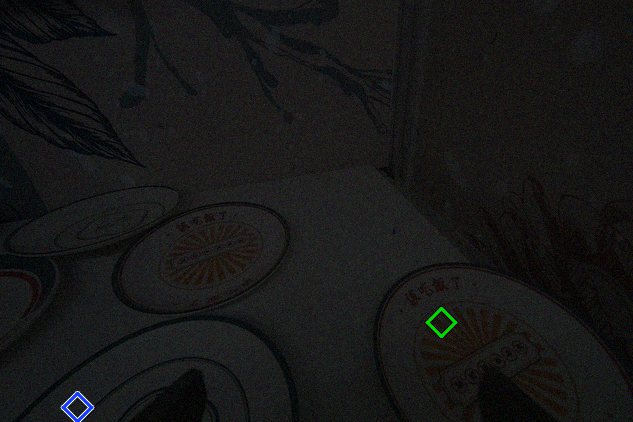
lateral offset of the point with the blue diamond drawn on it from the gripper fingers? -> Left 18.2 cm
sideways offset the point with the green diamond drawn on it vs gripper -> Right 8.8 cm
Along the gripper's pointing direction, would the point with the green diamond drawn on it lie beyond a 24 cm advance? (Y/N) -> N
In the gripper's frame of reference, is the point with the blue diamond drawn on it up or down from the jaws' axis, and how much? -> Down 10.5 cm
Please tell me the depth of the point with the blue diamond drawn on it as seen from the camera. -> 19.2 cm
